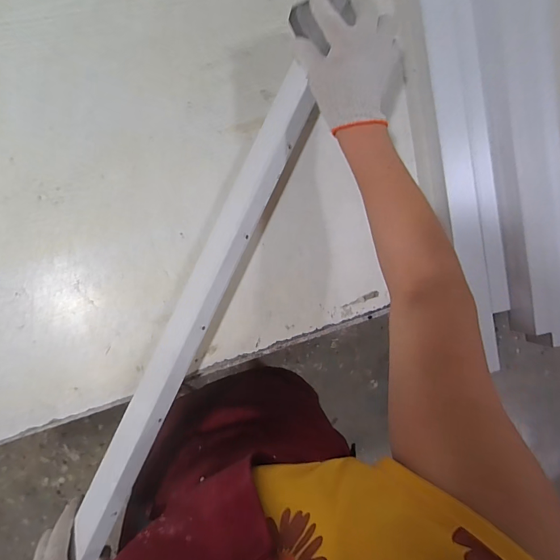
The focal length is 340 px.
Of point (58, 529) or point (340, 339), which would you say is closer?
point (58, 529)

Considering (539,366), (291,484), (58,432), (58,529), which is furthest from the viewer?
(539,366)

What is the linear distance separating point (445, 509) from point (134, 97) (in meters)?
0.519

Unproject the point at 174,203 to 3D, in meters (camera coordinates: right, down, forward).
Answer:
(-0.141, -0.101, 0.451)

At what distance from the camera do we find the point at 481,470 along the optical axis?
190 millimetres

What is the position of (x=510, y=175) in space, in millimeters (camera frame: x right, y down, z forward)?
(327, -148, 498)

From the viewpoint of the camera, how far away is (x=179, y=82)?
450 millimetres

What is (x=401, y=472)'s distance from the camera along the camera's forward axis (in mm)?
203

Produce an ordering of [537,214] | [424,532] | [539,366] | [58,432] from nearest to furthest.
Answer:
[424,532] < [537,214] < [58,432] < [539,366]

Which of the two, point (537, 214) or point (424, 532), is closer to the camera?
point (424, 532)

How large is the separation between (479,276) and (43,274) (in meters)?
0.604

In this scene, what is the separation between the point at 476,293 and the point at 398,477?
0.397 metres

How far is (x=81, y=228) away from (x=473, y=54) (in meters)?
0.580

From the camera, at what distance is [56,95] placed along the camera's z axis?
1.392 feet

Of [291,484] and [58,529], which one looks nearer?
[291,484]

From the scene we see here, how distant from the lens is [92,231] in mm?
436

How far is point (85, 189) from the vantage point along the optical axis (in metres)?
0.435

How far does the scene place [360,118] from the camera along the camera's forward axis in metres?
0.386

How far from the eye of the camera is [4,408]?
16.68 inches

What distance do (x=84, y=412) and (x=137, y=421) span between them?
89 mm

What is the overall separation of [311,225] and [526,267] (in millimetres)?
311

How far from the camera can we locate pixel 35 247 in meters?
0.425

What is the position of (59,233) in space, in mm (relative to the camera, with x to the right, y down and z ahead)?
(-284, -59, 429)
